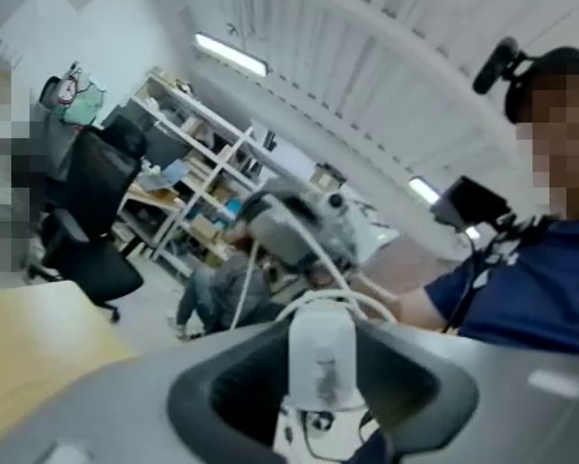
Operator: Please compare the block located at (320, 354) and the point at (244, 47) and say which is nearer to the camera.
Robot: block located at (320, 354)
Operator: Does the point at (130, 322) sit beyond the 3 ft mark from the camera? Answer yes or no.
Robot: Yes
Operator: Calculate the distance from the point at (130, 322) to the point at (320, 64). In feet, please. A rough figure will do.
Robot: 10
